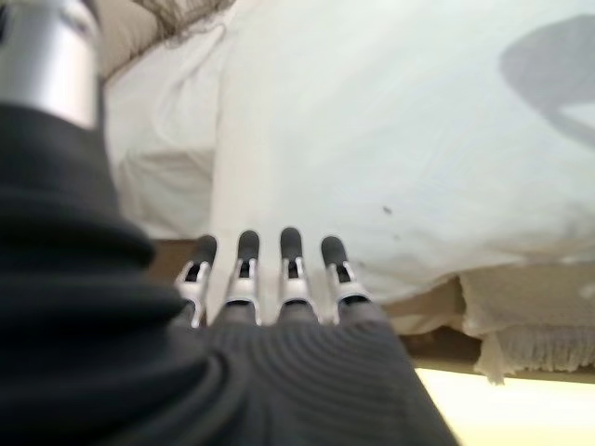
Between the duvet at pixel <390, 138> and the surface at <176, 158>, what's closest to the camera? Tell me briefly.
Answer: Should be the duvet at pixel <390, 138>.
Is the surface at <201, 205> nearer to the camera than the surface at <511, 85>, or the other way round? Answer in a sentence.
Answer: That would be the surface at <511, 85>.
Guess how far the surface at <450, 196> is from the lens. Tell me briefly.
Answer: Estimated at 0.230 m.
